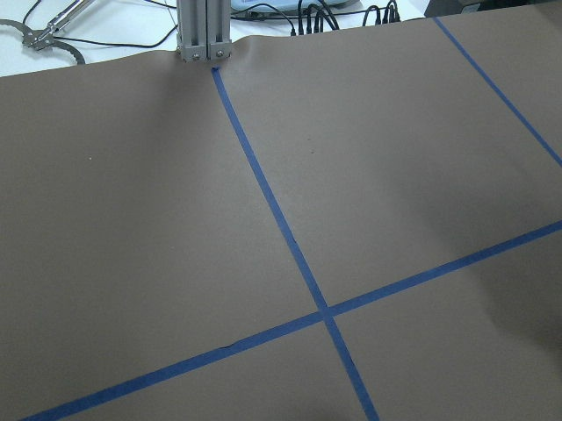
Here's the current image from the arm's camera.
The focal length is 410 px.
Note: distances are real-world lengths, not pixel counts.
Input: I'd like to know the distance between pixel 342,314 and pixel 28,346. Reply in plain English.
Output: approx 10.9 in
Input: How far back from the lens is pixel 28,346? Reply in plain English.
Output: Around 13.4 in.
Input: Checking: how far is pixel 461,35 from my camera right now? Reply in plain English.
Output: Close to 26.5 in.
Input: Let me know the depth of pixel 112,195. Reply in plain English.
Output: 16.8 in or so.
